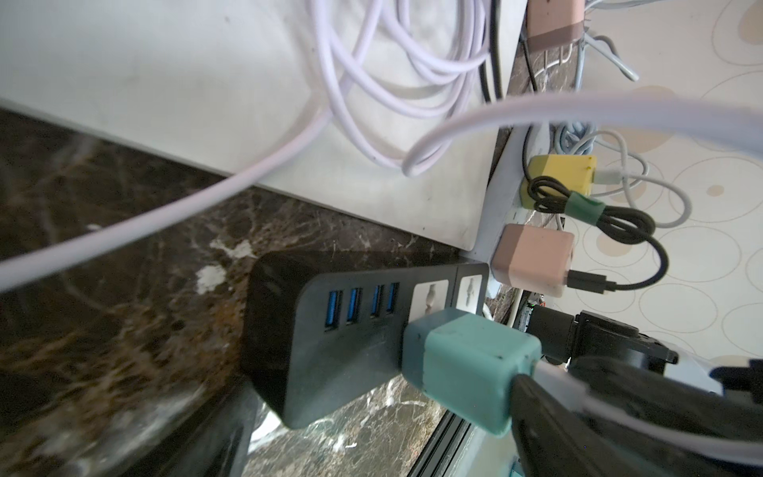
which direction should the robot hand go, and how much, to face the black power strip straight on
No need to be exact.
1 inch left, 1 inch up
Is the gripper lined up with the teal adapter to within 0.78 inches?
no
